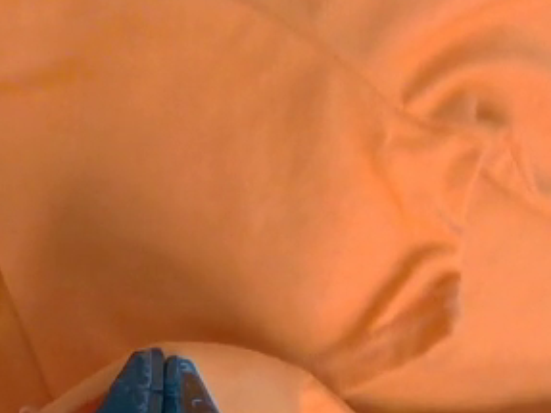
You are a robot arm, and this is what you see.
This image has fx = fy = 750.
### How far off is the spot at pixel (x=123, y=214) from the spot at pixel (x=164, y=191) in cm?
1.5

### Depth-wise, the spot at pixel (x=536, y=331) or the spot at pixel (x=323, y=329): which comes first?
spot at pixel (x=323, y=329)

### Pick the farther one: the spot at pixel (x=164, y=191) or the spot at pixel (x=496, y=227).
spot at pixel (x=496, y=227)

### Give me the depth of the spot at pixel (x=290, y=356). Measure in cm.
27.4

